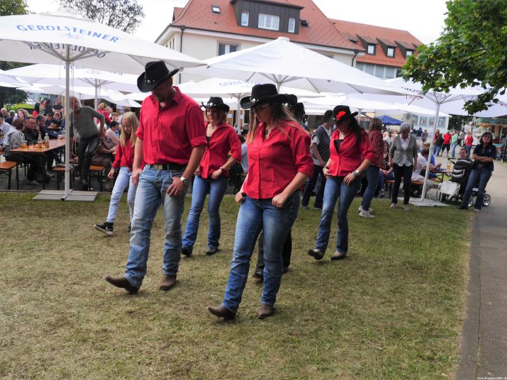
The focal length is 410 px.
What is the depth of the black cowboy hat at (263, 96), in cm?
290.8
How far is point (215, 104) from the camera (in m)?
4.15
